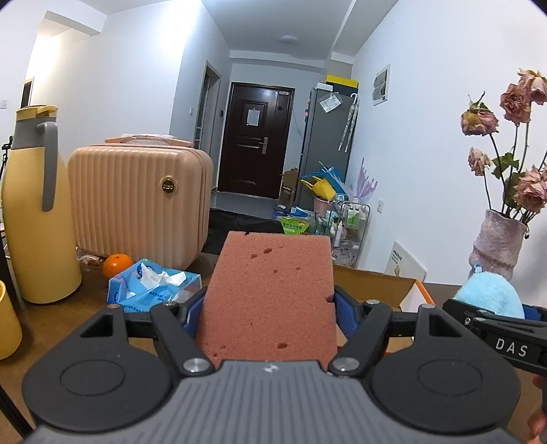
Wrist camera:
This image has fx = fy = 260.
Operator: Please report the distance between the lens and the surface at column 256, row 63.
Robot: The camera sees the surface at column 256, row 63 at a depth of 3.9 m.
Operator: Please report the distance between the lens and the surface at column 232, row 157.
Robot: The camera sees the surface at column 232, row 157 at a depth of 4.6 m.
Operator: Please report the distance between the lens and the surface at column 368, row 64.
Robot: The camera sees the surface at column 368, row 64 at a depth of 2.3 m.
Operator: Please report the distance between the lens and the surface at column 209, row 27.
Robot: The camera sees the surface at column 209, row 27 at a depth of 2.5 m.
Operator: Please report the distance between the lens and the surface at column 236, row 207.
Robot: The camera sees the surface at column 236, row 207 at a depth of 4.0 m.
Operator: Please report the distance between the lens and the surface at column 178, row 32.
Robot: The camera sees the surface at column 178, row 32 at a depth of 2.0 m.
